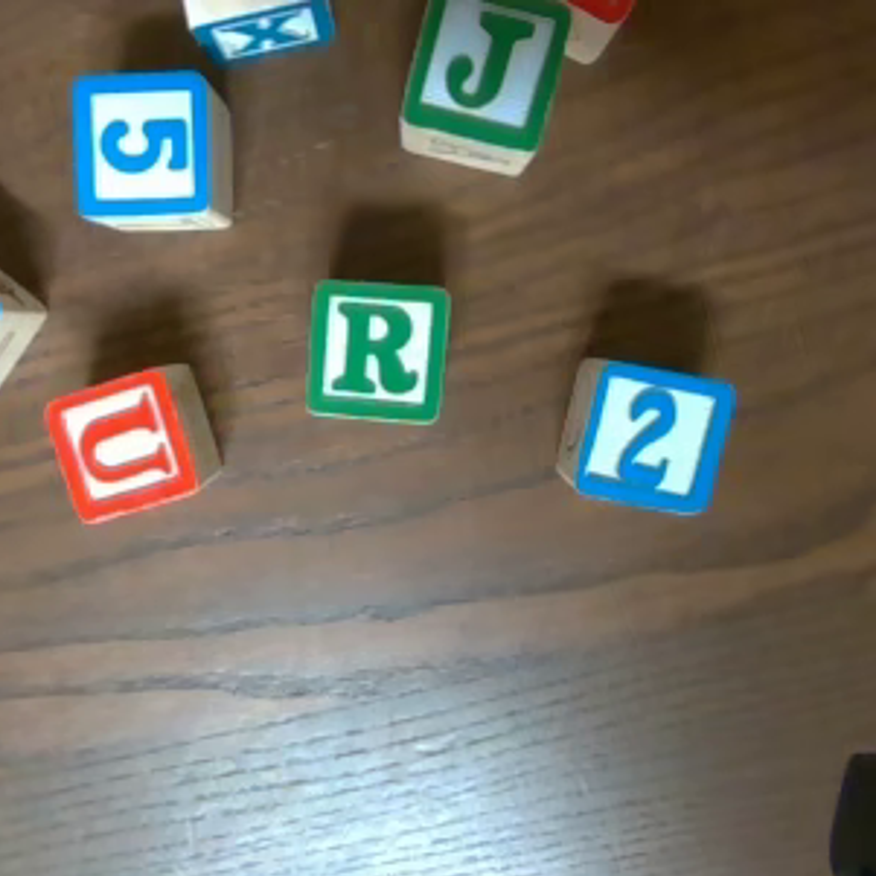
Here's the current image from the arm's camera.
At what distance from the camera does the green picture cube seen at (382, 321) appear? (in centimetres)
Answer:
20.8 centimetres
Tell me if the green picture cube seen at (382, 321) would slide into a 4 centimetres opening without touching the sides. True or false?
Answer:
True
